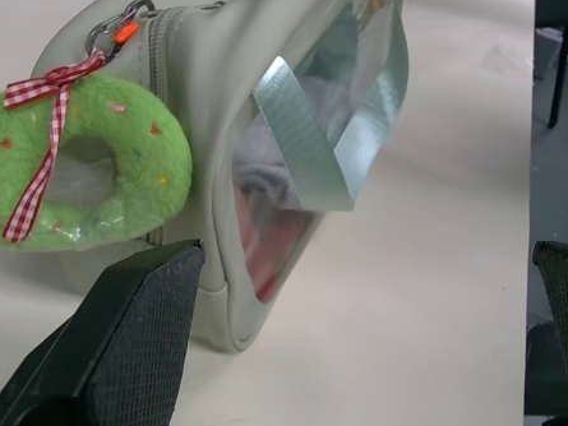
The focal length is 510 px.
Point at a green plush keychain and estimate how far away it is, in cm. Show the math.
Pixel: (0, 163)
Endpoints: (33, 79), (95, 245)
Span in the image = sqrt((95 - 33)**2 + (245 - 79)**2) = 177 px
True span ~ 5.4 cm
Depth = focal length * true span / span in the image = 510 * 5.4 / 177 = 15.6 cm
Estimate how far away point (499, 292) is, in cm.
31.0
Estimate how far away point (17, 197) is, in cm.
15.1
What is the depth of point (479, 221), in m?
0.350
